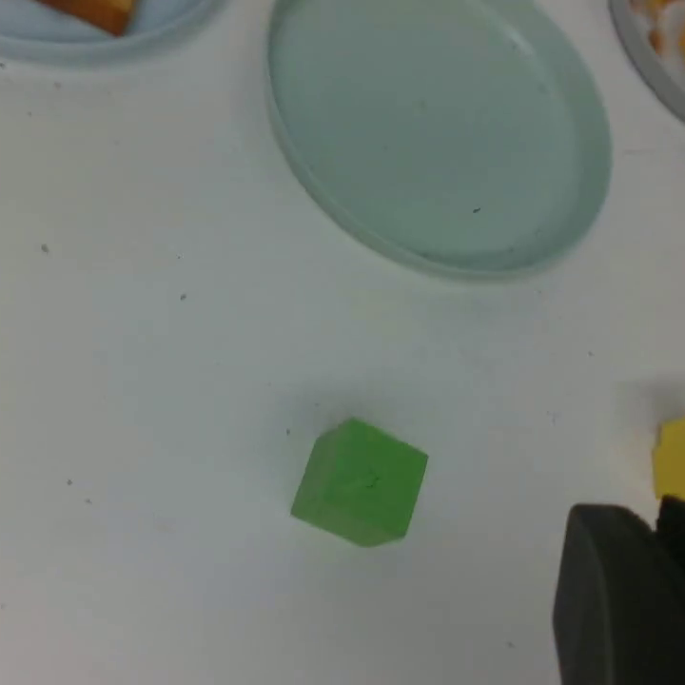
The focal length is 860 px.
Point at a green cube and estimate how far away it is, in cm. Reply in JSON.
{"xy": [362, 481], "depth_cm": 31.7}
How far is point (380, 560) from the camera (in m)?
0.34
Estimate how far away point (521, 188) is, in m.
0.43
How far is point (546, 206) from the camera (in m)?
0.44
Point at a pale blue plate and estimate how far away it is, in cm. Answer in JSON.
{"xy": [439, 112], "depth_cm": 43.4}
